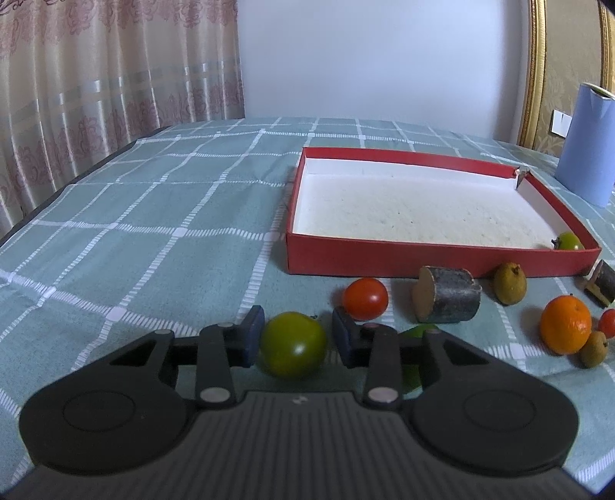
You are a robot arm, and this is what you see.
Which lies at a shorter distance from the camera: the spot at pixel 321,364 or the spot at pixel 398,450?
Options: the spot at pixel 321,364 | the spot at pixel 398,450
the spot at pixel 398,450
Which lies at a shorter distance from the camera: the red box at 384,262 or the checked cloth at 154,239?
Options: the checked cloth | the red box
the red box
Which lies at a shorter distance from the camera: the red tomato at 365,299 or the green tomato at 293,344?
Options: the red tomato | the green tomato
the green tomato
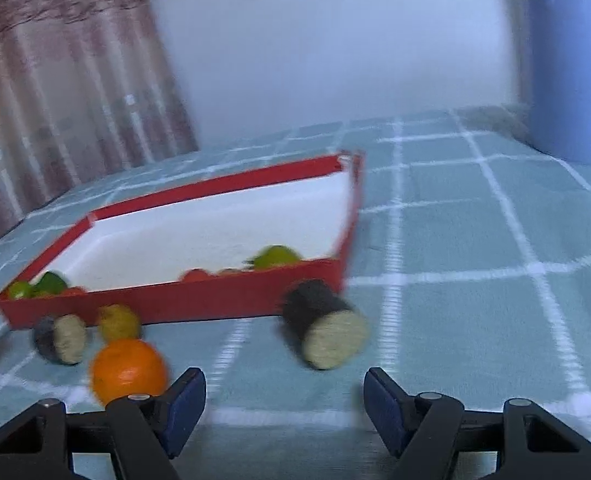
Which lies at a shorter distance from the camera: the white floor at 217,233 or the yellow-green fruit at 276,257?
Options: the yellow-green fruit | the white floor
the yellow-green fruit
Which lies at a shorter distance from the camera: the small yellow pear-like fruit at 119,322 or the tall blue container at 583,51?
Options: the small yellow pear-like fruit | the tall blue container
the small yellow pear-like fruit
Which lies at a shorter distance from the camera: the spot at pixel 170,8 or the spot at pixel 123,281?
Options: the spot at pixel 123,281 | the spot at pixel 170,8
the spot at pixel 123,281
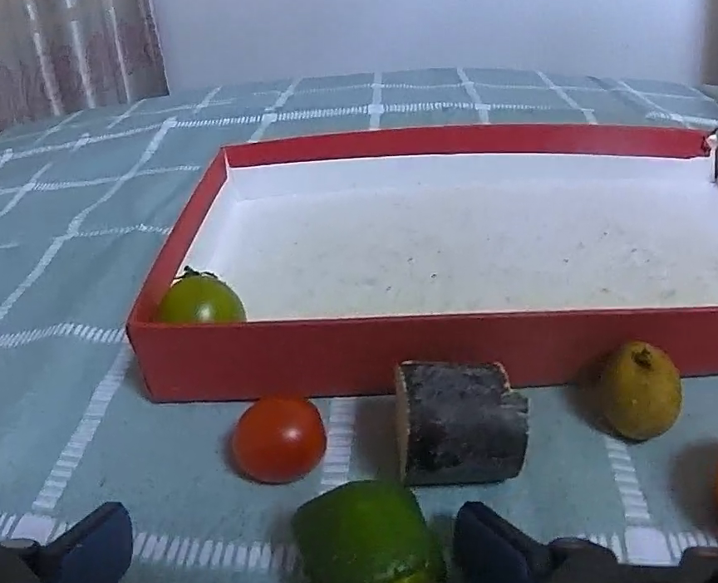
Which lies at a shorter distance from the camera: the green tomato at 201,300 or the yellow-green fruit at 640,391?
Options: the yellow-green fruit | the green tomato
the yellow-green fruit
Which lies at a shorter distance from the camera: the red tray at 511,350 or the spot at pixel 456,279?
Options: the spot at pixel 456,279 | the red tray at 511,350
the red tray at 511,350
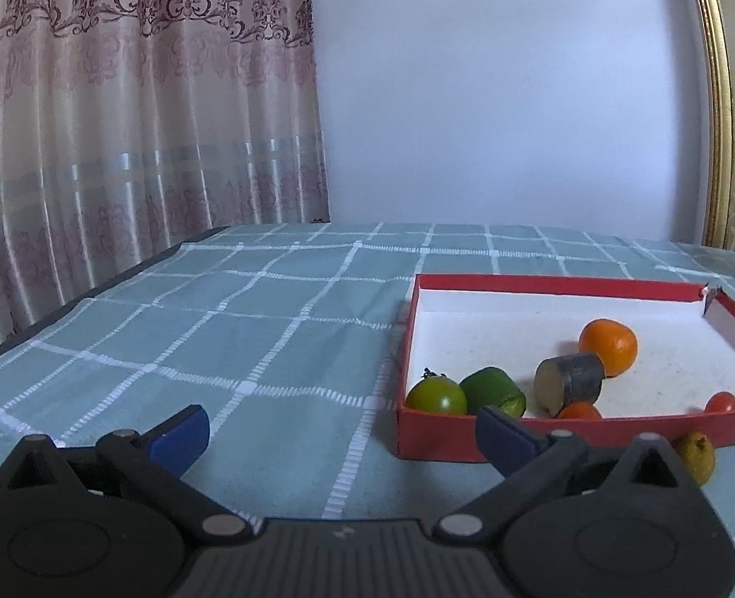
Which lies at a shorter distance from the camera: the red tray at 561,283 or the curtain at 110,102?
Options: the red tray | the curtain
the red tray
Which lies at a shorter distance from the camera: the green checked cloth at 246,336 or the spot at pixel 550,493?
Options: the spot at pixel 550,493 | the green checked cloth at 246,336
the spot at pixel 550,493
